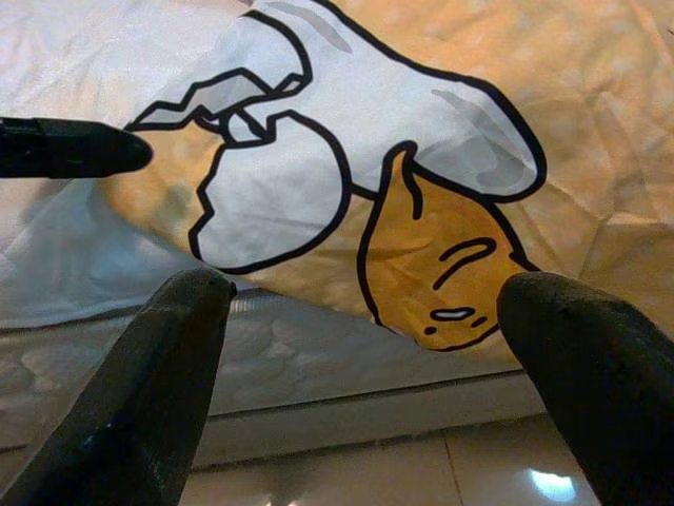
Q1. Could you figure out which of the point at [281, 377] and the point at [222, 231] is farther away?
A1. point at [281, 377]

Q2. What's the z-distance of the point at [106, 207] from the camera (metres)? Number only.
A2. 0.291

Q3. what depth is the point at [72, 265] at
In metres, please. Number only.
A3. 0.294

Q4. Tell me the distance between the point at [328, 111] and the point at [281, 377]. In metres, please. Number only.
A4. 0.255

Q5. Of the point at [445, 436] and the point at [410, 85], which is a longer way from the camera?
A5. point at [445, 436]

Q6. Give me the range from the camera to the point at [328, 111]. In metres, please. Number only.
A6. 0.267

